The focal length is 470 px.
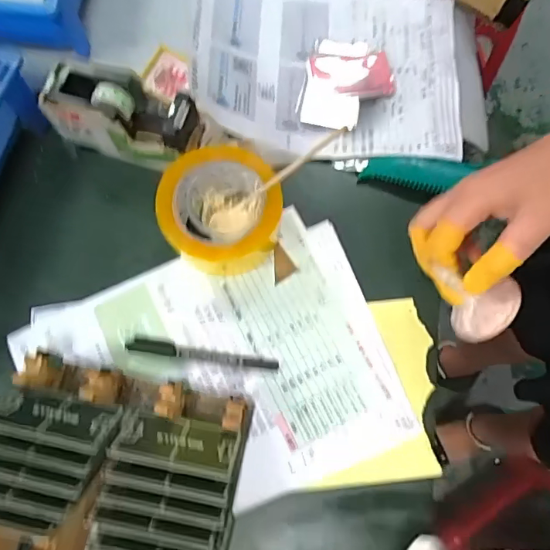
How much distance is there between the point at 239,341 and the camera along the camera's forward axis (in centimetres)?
43.1

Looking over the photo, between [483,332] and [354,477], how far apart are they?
6.71 inches

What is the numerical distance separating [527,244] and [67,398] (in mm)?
340

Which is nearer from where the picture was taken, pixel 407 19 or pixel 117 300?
pixel 117 300

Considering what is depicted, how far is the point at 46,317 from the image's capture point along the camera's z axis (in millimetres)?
435

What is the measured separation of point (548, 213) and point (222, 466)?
0.263 m

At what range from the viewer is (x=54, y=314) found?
436 millimetres

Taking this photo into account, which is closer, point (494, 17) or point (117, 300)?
point (117, 300)

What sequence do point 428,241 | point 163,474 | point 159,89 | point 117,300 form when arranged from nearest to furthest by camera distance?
1. point 163,474
2. point 428,241
3. point 117,300
4. point 159,89

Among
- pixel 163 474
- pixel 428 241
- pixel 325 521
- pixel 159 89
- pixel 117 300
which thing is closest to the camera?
pixel 163 474

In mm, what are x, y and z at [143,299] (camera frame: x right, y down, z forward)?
(-123, 23, 439)

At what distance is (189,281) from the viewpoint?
444 millimetres

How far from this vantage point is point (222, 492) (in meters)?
0.302

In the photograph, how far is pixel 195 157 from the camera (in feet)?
1.377

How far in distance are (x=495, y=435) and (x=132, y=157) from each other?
0.818 meters

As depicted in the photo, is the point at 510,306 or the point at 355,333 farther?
the point at 355,333

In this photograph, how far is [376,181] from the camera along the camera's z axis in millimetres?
477

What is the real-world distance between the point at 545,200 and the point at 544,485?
34.61 inches

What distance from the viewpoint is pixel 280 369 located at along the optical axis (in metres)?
0.425

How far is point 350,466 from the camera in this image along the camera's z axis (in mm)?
400

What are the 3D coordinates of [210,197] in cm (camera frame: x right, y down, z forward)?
(-6.1, -7.3, 44.0)

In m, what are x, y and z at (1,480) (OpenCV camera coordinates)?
(-0.175, 0.131, 0.299)

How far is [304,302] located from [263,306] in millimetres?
40
